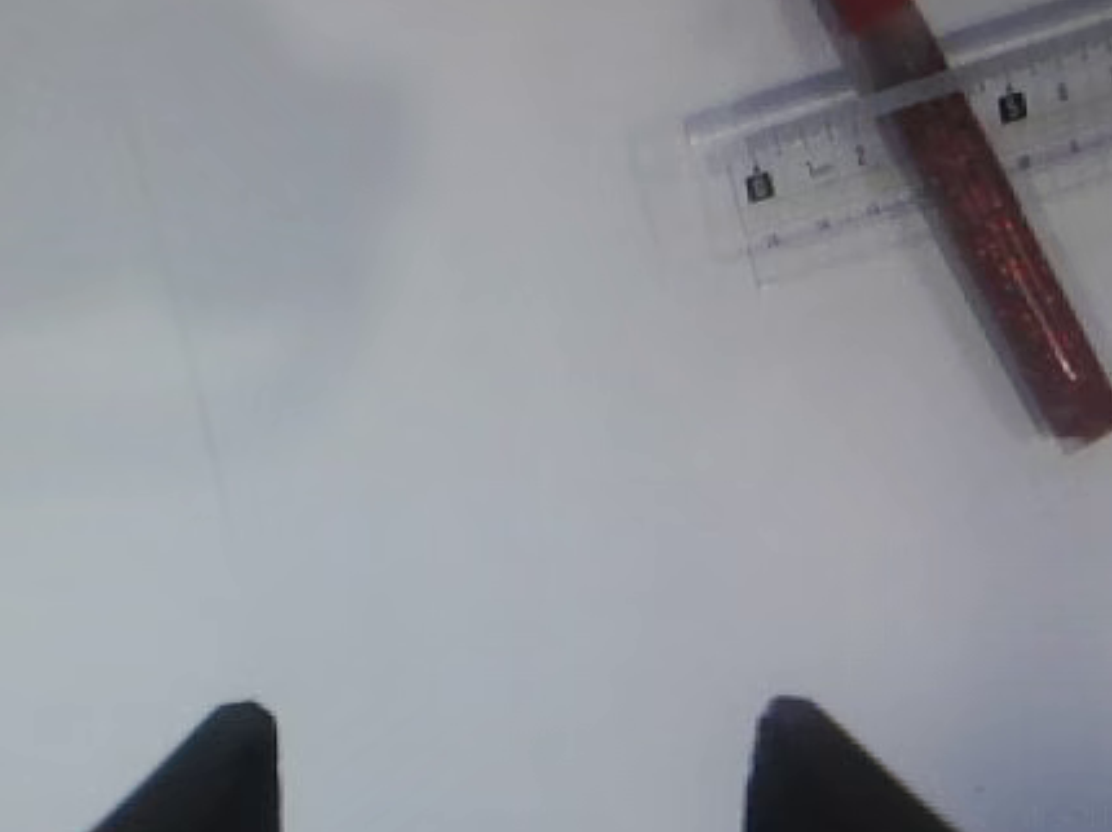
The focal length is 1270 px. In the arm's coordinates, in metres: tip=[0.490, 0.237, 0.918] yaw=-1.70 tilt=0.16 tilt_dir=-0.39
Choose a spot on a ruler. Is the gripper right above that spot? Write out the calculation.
Ruler: pixel (955, 120)
Spot straight below the gripper: (476, 451)
Offset right in the image ~ 0.091 m
Offset up in the image ~ 0.068 m
Image right, in the arm's axes = (cos(yaw), sin(yaw)) = (cos(-1.70), sin(-1.70)) = (-0.129, -0.992)
Image up, in the arm's axes = (-sin(yaw), cos(yaw)) = (0.992, -0.129)
Move = offset right * image right + offset up * image up = 0.091 * (-0.129, -0.992) + 0.068 * (0.992, -0.129) = (0.056, -0.099) m
Target = tip + move = (0.490, 0.237) + (0.056, -0.099) = (0.546, 0.138) m
Length of the move = sqrt(0.056**2 + (-0.099)**2) = 0.114 m
Lined up (within 0.02 m)? 0.114 >= 0.02, so no
